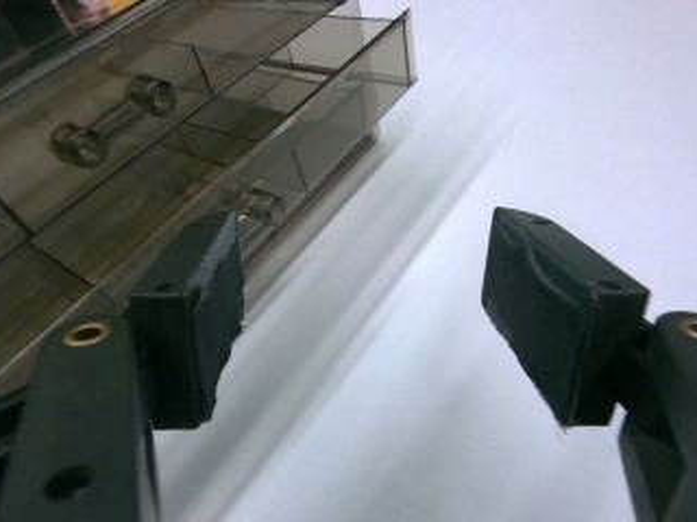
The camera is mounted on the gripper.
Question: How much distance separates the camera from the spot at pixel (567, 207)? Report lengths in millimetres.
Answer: It's 191 mm away.

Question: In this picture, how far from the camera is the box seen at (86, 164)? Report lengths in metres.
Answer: I'd estimate 0.120 m.

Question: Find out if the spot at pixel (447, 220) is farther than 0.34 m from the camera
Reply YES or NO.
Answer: NO

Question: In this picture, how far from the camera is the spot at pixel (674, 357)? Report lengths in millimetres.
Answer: It's 66 mm away.

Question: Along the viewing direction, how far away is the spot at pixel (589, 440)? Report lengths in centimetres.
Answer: It's about 13.1 cm away.

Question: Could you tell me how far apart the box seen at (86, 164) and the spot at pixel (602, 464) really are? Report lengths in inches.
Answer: Close to 6.2 in.

